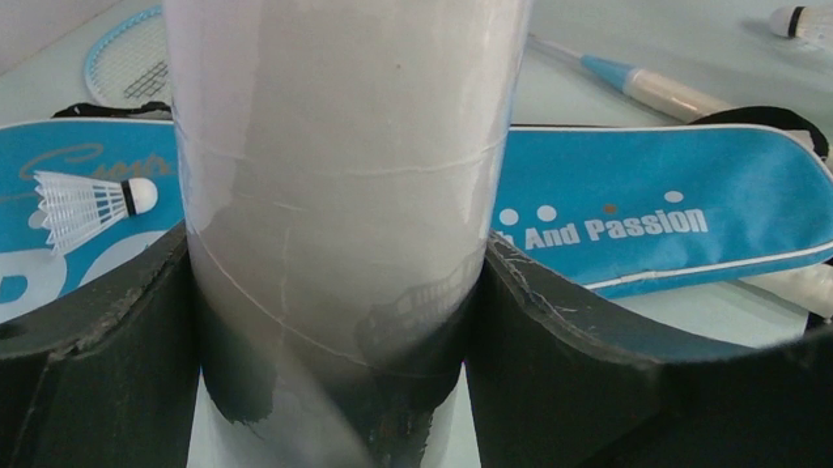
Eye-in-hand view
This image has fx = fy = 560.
What lateral correction lines the TCP up with the white shuttlecock at (x=88, y=203) (meters)? left by 0.180m
How far is the white shuttlecock at (x=88, y=203) in front of your fingers, counting only the gripper's forward direction (meters)? 0.144m
